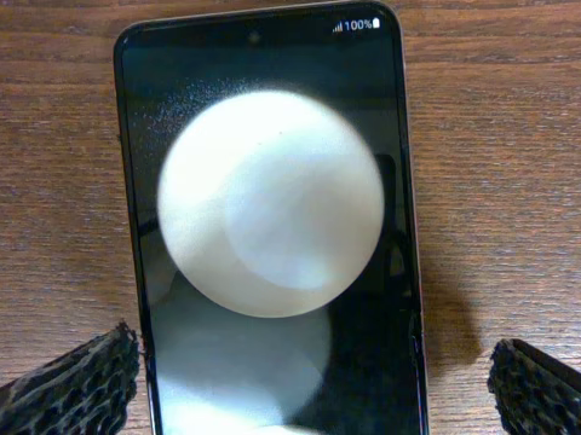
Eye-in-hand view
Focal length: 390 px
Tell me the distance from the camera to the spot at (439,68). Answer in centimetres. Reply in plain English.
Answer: Maybe 11 centimeters.
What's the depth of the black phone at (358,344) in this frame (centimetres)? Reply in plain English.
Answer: 10 centimeters from the camera.
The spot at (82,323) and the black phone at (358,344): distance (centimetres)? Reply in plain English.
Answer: Somewhere around 8 centimeters.
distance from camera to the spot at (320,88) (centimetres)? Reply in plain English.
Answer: About 10 centimeters.
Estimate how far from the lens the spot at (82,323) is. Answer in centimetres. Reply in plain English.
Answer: Maybe 12 centimeters.
